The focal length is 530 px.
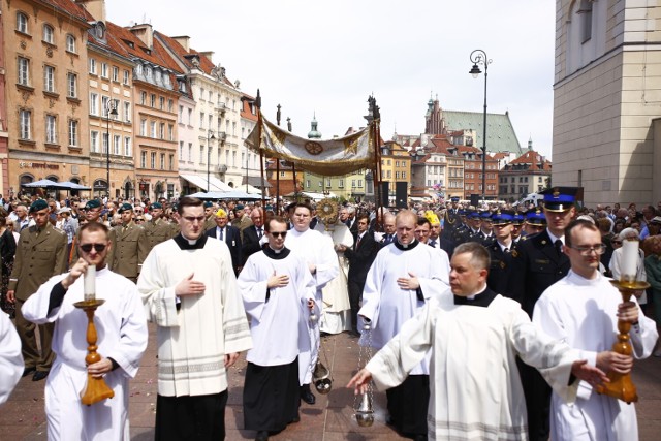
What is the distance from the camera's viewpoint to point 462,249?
3.43m

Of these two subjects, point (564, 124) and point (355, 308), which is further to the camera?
point (564, 124)

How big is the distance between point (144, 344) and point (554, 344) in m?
2.75

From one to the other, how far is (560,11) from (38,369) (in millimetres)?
26612

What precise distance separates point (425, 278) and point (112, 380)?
3081 mm

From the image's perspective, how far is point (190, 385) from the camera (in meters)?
4.26

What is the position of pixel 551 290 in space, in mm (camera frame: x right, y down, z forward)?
(1473, 469, 3566)

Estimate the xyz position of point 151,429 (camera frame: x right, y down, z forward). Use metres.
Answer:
(-1.79, 2.08, 5.33)

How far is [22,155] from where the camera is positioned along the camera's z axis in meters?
31.6

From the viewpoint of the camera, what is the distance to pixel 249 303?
5402 mm

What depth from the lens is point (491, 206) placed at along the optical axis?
58.3 ft

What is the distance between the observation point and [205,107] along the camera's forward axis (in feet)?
185

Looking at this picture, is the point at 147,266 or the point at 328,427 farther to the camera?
the point at 328,427

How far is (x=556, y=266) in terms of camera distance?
4.75 meters

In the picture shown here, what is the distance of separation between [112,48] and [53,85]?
8.64 metres

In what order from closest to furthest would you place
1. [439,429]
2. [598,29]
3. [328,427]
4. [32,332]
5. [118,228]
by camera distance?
[439,429] < [328,427] < [32,332] < [118,228] < [598,29]

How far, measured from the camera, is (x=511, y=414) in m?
3.34

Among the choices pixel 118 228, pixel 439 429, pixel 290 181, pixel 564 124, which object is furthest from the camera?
pixel 290 181

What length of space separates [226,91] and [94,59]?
2281 cm

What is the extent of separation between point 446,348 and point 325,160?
21.3 ft

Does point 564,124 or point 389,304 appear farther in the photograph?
point 564,124

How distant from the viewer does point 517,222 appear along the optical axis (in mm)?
7344

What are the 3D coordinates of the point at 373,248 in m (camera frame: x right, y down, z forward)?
(0.75, 0.49, 9.35)
